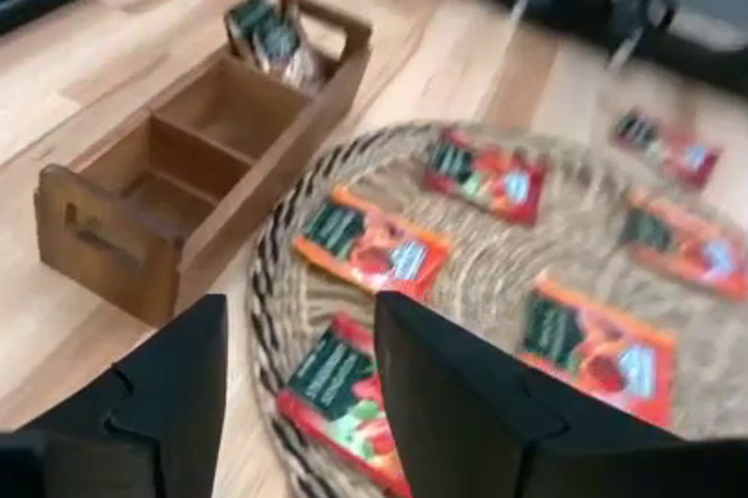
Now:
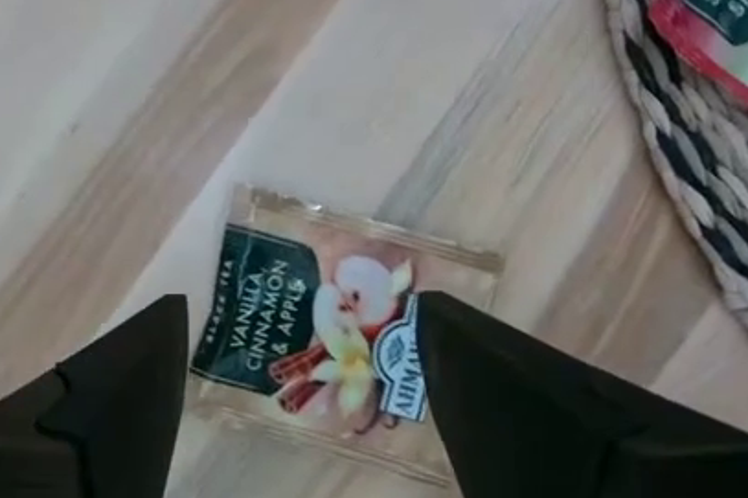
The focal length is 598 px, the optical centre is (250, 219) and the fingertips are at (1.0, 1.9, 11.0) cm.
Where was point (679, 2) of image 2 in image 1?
[296, 397]
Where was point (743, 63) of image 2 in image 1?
[336, 432]
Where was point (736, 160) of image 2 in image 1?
[346, 495]
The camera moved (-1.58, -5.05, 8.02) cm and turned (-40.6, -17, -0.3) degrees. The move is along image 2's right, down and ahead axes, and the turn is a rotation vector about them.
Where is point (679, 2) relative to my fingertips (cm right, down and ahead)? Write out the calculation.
Match in image 1: (296, 397)
Lens distortion: small
Without the rotation = (296, 397) rotated by (40.6, 17, 0.3) degrees = (500, -54)
Shift in x = 500 - 679 = -179 px
Pixels from centre = 500 - 250 = 250 px
Depth = (focal length * move right - pixels from centre * move ahead) / shift = (598 * (-1.58) - 250 * 8.02) / (-179) = (-944.84 - 2005) / (-179) = -2949.84 / (-179) = 16.5 cm
Right of the camera = (x - centre x) * depth / focal length = (679 - 250) * 16.5 / 598 = 11.8 cm
Down from the camera = (y - centre y) * depth / focal length = (2 - 219) * 16.5 / 598 = -6.0 cm
Offset = (right, down, depth) - fingertips = (11.8, -6.0, 16.5) - (1.0, 1.9, 11.0) = (10.8, -7.9, 5.5) cm
Would the fingertips close on that exact spot? no
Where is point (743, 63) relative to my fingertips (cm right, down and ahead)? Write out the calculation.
Match in image 1: (336, 432)
Lens distortion: small
Without the rotation = (336, 432) rotated by (40.6, 17, 0.3) degrees = (541, -14)
Shift in x = 541 - 743 = -202 px
Pixels from centre = 541 - 250 = 291 px
Depth = (focal length * move right - pixels from centre * move ahead) / shift = (598 * (-1.58) - 291 * 8.02) / (-202) = (-944.84 - 2333.82) / (-202) = -3278.66 / (-202) = 16.2 cm
Right of the camera ~ 13.5 cm
Down from the camera ~ -4.3 cm
Offset = (right, down, depth) - fingertips = (13.5, -4.3, 16.2) - (1.0, 1.9, 11.0) = (12.5, -6.2, 5.2) cm
Would the fingertips close on that exact spot? no
